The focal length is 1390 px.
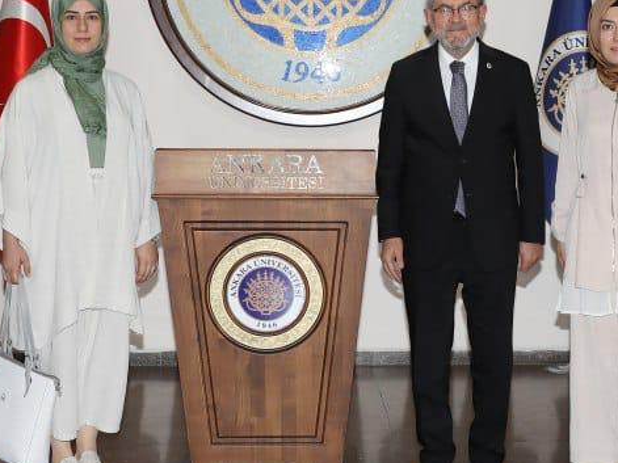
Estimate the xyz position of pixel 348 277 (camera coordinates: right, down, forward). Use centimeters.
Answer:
(13, 15, 447)

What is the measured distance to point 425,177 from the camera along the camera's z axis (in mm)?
4361

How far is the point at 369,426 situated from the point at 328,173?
57.4 inches

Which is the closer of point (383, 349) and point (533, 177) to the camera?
point (533, 177)

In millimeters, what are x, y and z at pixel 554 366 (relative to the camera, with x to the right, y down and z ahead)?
(1216, 671, 6810)

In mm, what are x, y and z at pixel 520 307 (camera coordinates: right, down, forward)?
(1056, 381, 6877)

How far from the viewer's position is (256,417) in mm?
4586

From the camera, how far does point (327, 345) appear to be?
4541mm

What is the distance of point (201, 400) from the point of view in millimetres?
4581

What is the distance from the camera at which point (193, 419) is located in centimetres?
458

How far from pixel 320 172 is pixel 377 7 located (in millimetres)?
2481

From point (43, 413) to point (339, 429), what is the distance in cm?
94

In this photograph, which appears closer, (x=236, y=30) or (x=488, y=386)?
(x=488, y=386)

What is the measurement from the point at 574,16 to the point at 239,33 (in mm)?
1612

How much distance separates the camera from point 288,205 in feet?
14.6

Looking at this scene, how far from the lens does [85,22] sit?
173 inches

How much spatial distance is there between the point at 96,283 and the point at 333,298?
751mm

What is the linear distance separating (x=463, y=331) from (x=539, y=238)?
2.59 m

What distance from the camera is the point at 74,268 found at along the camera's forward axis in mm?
4437

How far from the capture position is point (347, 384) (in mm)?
4550

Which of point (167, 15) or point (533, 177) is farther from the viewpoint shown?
point (167, 15)
